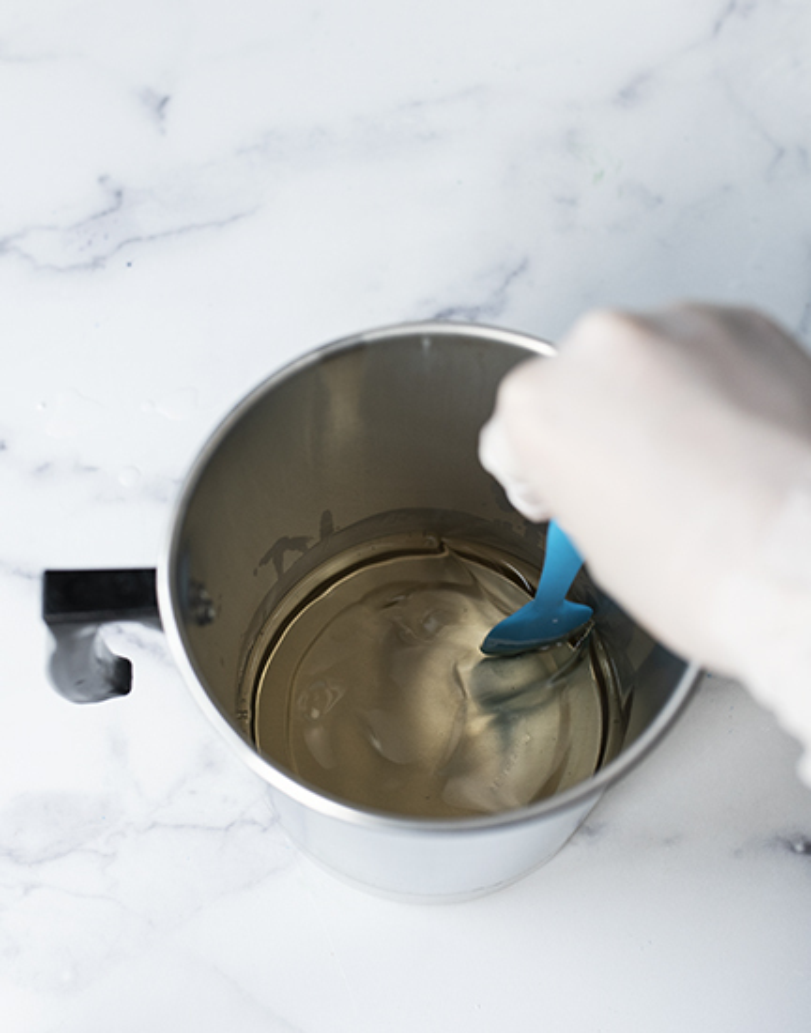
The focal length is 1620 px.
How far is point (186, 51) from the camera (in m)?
0.647
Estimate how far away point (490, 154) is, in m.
0.632
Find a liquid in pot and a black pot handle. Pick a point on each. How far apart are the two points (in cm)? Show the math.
Liquid in pot: at (430, 692), depth ≈ 57.7 cm
Black pot handle: at (85, 624), depth ≈ 47.8 cm
Difference in the image plane ≈ 10.8 cm
Depth difference = 57.7 − 47.8 = 9.9 cm
Straight-line distance = √(difference in the image plane² + depth difference²) = √(10.8² + 9.9²) = 14.7 cm
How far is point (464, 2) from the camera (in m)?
0.651
